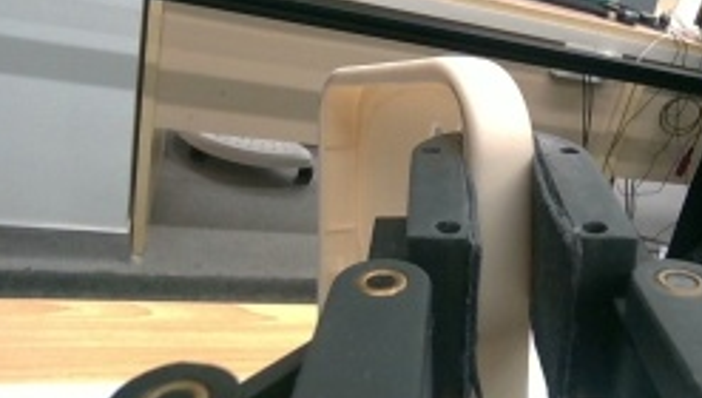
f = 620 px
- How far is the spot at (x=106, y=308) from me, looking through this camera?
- 44.8 centimeters
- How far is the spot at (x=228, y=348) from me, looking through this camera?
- 41.8 centimeters
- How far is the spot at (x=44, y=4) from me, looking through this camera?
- 120.8 centimeters
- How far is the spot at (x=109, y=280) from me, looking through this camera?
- 140.1 centimeters
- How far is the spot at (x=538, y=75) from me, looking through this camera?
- 146.6 centimeters
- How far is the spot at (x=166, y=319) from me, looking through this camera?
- 44.5 centimeters
